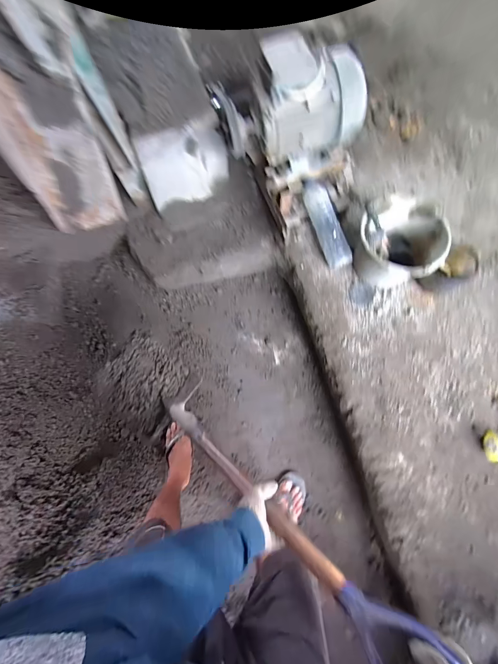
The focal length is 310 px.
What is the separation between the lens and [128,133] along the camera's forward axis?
0.868m

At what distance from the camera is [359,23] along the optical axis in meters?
1.325

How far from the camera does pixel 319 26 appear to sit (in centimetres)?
129.8

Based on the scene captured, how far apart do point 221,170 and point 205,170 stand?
6.0 centimetres

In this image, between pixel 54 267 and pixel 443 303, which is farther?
pixel 54 267

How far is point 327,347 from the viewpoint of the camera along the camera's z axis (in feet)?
3.342

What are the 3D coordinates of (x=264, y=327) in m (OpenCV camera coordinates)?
(0.061, -0.017, 1.218)

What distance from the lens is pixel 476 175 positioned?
45.56 inches

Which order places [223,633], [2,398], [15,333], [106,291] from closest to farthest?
1. [223,633]
2. [2,398]
3. [15,333]
4. [106,291]

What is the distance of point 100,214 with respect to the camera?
0.475m

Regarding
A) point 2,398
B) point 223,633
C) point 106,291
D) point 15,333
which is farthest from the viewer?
point 106,291

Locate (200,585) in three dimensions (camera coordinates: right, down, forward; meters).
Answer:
(-0.058, 0.304, 0.371)

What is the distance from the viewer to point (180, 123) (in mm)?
885

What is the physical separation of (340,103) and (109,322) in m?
1.059

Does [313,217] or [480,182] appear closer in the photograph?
[313,217]

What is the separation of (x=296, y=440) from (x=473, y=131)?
136.9 cm

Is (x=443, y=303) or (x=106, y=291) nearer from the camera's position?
(x=443, y=303)

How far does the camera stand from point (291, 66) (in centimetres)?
71.7

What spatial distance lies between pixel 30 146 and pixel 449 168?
1.361 metres

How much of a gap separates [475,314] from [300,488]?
83.1cm

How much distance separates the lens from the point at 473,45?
1201 millimetres

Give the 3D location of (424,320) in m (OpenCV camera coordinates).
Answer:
(0.582, -0.039, 1.029)

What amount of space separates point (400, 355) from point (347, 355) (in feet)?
0.564
